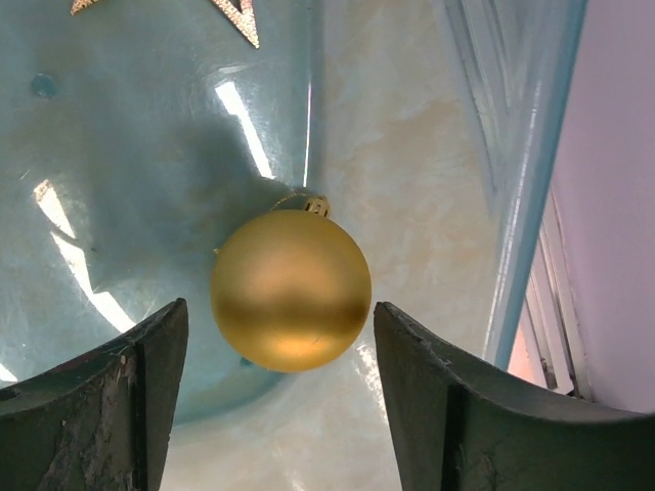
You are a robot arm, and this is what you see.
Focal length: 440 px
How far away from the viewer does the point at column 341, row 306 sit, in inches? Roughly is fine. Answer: 6 in
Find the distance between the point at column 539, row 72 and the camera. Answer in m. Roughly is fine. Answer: 0.22 m
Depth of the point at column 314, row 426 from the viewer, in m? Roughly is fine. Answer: 0.23 m
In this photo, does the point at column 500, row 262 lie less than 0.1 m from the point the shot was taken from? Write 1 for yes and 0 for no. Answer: 0
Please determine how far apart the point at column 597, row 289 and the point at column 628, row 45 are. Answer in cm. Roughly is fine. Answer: 16 cm
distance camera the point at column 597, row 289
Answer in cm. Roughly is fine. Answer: 31 cm
